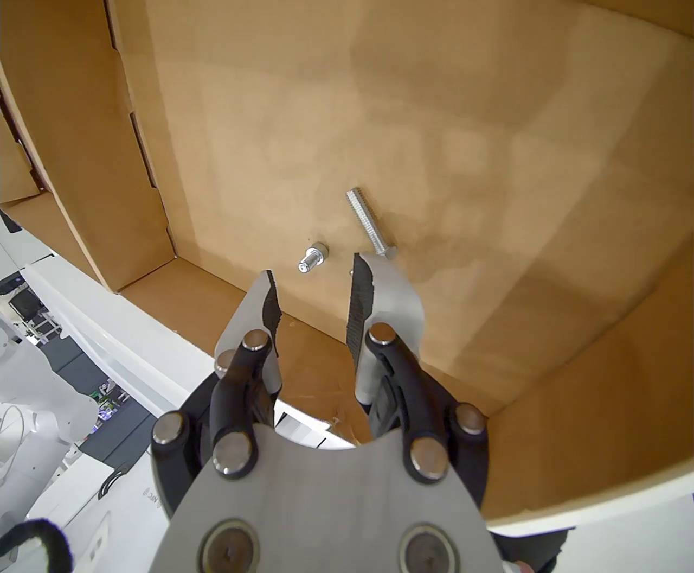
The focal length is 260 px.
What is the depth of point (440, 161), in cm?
10.3
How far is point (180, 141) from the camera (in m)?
0.171
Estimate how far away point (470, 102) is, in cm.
8.8
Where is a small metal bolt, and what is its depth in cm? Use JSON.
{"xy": [316, 253], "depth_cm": 15.6}
